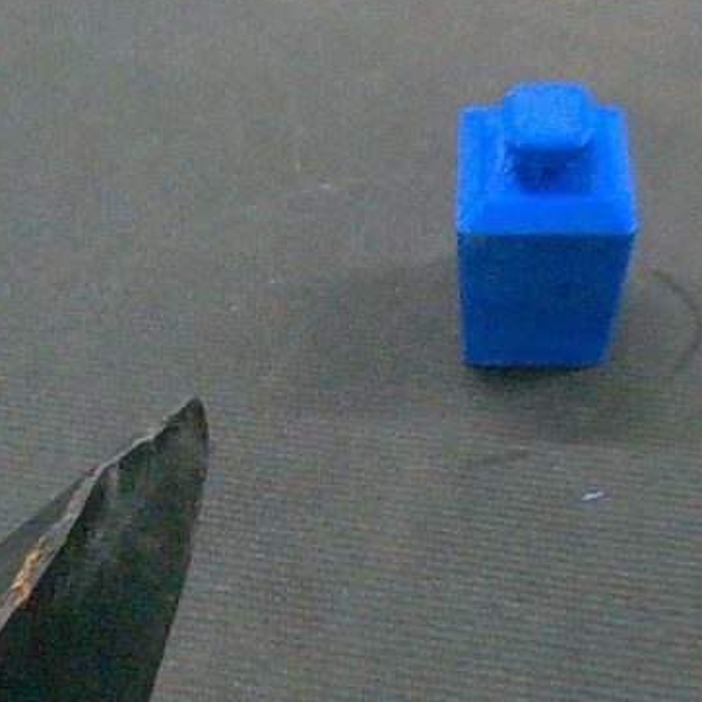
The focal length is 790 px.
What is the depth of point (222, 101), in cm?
33.8
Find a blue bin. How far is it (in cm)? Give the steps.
Pixel: (543, 194)
Edge pixels: (456, 224), (637, 224)
Apparent size = 637 − 456 = 181 px
Real size ≈ 4.5 cm
Distance from the camera = focal length × real size ÷ apparent size = 790 × 4.5 ÷ 181 = 19.6 cm
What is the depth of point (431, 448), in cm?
23.6
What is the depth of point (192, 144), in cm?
32.1
